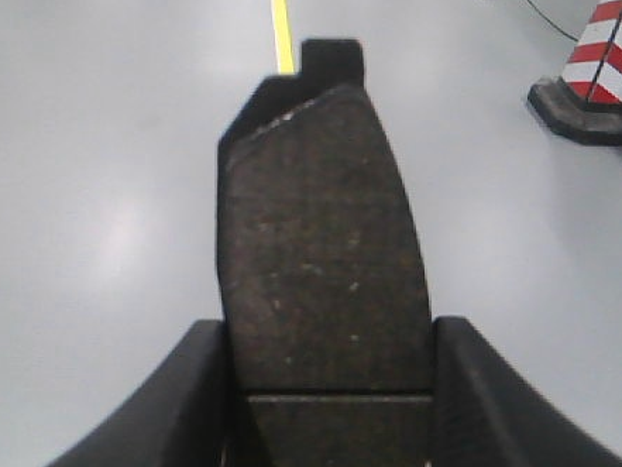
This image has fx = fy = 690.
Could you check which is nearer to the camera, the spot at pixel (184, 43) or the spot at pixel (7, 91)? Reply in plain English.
The spot at pixel (7, 91) is in front.
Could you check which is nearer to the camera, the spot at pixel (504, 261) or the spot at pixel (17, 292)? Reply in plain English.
The spot at pixel (17, 292) is in front.
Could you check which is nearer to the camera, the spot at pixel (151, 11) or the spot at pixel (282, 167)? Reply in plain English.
The spot at pixel (282, 167) is in front.
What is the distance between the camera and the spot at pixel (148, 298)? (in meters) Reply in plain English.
Roughly 1.47 metres.
